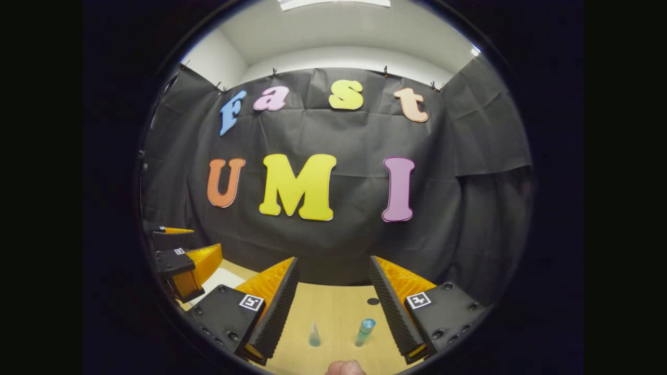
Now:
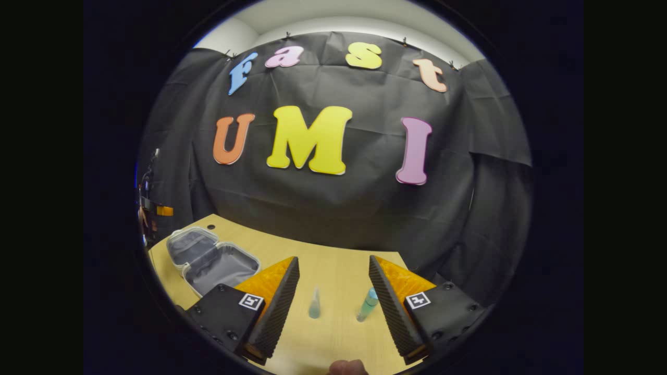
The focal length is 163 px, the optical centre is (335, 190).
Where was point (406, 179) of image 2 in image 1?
[392, 217]
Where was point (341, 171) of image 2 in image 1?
[329, 217]
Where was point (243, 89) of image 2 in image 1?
[233, 131]
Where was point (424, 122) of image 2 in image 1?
[406, 159]
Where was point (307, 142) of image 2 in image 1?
[295, 191]
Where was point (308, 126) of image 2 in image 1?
[296, 175]
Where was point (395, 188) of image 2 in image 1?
[382, 227]
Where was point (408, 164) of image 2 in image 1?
[393, 203]
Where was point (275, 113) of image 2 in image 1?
[264, 161]
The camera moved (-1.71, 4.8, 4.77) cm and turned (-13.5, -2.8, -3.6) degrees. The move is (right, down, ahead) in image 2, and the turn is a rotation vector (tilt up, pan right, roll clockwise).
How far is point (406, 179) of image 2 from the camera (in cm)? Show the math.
In image 1: (392, 217)
Lens distortion: small
With the camera's turn undone = (392, 217) rotated by (13.5, 2.8, 3.6) degrees = (400, 182)
Shift in x = 400 − 406 = -6 px, too small to triangulate
Estimated depth ≈ 63.5 cm
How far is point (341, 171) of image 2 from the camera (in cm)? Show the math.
In image 1: (329, 217)
Lens distortion: small
With the camera's turn undone = (329, 217) rotated by (13.5, 2.8, 3.6) degrees = (337, 178)
Shift in y = 178 − 171 = 7 px, too small to triangulate
Estimated depth ≈ 66.1 cm
